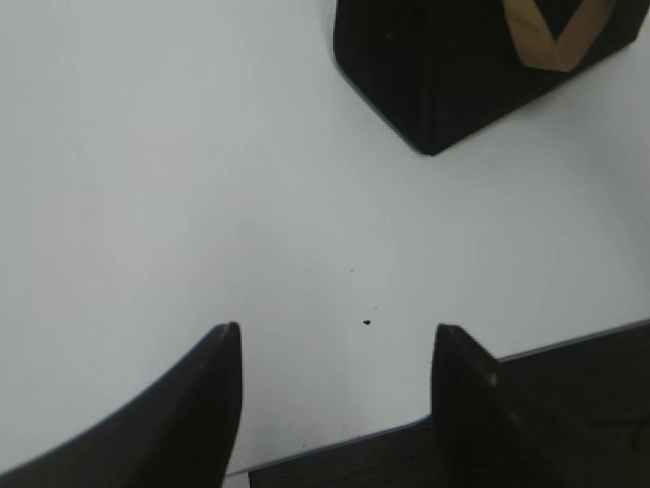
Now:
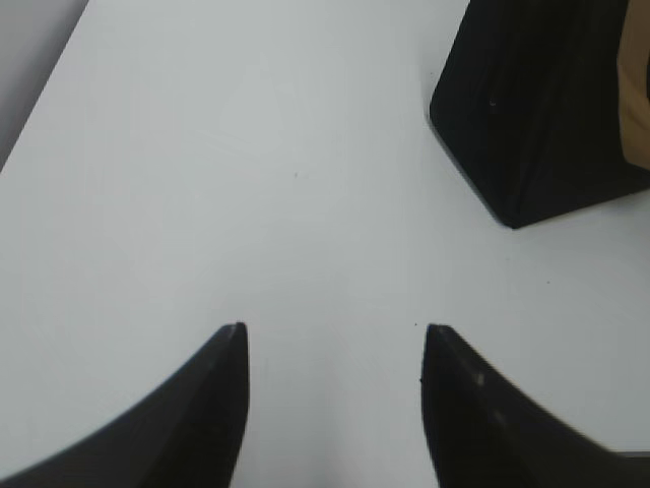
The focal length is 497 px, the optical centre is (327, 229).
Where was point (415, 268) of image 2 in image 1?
[344, 217]
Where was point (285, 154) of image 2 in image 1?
[194, 126]
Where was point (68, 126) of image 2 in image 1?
out of view
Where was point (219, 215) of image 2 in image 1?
[137, 205]
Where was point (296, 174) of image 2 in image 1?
[208, 146]
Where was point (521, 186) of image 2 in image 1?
[428, 113]
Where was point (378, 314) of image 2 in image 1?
[314, 270]
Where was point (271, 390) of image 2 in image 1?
hidden
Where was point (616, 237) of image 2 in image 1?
[531, 143]
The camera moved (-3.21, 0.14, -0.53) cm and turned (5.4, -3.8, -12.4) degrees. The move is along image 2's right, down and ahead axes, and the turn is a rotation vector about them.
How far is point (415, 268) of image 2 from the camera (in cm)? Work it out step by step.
Match in image 1: (344, 217)
Lens distortion: small
With the camera's turn undone = (344, 217) rotated by (-5.4, 3.8, 12.4) degrees = (374, 271)
Parallax in x = 374 − 415 = -41 px
Pixels from centre = 374 − 327 = 47 px
Depth = (focal length × move right − pixels from centre × move ahead) / parallax = (497 × (-3.21) − 47 × (-0.53)) / (-41) = (-1595.37 − (-24.91)) / (-41) = -1570.46 / (-41) = 38.3 cm
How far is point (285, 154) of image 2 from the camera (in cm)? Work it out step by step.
Match in image 1: (194, 126)
Lens distortion: small
With the camera's turn undone = (194, 126) rotated by (-5.4, 3.8, 12.4) degrees = (250, 153)
Parallax in x = 250 − 285 = -35 px
Pixels from centre = 250 − 327 = -77 px
Depth = (focal length × move right − pixels from centre × move ahead) / parallax = (497 × (-3.21) − (-77) × (-0.53)) / (-35) = (-1595.37 − 40.81) / (-35) = -1636.18 / (-35) = 46.7 cm
